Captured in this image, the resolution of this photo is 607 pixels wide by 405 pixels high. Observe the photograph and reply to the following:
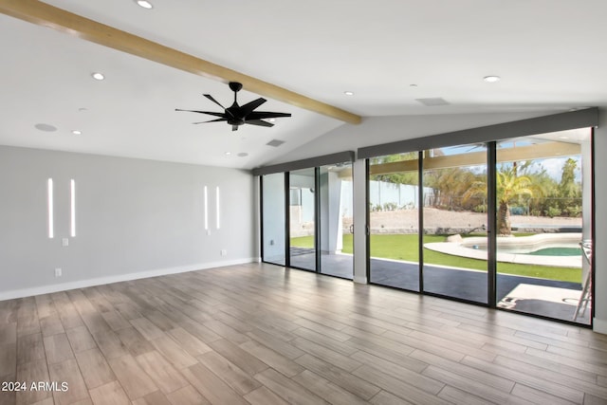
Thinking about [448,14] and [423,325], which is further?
[423,325]

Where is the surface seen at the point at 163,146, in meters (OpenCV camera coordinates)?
(-2.76, -1.10, 5.99)

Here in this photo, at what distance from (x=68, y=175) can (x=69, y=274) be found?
5.97ft

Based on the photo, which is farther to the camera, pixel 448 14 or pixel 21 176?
pixel 21 176

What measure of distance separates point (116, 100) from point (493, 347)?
5.43m

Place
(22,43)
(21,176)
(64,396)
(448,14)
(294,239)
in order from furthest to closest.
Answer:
(294,239) > (21,176) > (22,43) > (64,396) > (448,14)

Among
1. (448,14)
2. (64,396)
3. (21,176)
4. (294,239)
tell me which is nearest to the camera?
(448,14)

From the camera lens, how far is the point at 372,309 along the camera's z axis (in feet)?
14.1

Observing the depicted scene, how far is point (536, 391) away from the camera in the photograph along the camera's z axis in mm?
2385

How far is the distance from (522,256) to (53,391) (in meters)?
5.63

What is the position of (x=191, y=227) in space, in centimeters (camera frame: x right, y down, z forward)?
(-265, 58, 716)

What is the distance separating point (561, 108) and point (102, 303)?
6.87 meters

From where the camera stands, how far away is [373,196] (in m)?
5.82

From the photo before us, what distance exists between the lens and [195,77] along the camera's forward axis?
3.83m

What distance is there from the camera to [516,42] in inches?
86.3

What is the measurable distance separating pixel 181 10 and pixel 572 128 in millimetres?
4312

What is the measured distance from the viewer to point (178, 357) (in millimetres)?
3004

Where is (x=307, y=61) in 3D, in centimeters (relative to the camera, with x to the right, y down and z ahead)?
(4, -147, 316)

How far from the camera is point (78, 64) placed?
3.30 metres

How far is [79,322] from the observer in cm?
398

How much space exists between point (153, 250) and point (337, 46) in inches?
229

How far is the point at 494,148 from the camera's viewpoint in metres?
4.29

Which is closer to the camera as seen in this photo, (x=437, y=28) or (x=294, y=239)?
(x=437, y=28)
